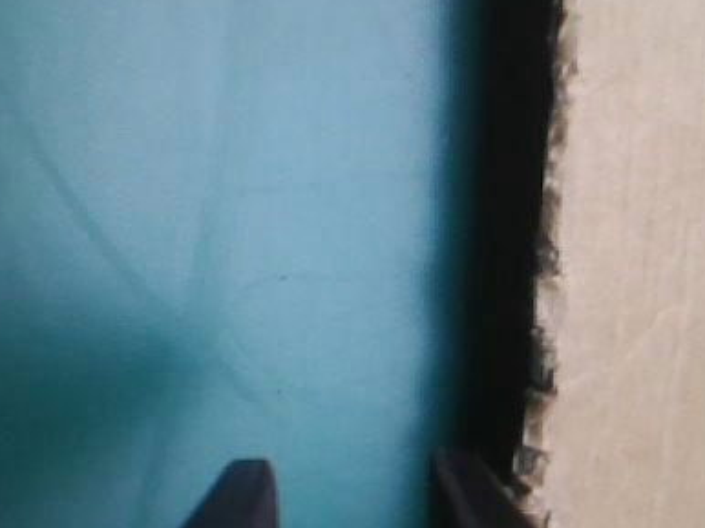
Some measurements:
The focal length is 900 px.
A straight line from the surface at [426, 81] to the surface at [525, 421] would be 7.1 cm long.
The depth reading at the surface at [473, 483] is 10.4 cm.
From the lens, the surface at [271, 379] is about 17.7 cm away.
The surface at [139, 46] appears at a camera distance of 16.0 cm.
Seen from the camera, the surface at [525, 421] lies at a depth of 17.7 cm.
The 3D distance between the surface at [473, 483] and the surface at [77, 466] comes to 8.6 cm.
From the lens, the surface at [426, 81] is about 18.3 cm away.
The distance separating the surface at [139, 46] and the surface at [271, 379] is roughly 6.7 cm.
